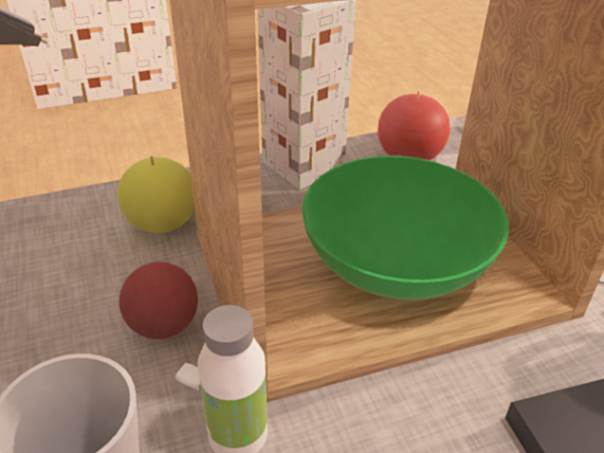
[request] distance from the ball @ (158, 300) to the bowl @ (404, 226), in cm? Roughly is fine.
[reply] 25
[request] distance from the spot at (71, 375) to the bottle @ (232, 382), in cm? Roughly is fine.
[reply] 10
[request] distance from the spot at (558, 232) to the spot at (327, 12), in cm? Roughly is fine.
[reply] 29
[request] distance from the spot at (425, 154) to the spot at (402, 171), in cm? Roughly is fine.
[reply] 9
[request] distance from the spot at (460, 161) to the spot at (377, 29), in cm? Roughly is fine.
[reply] 213
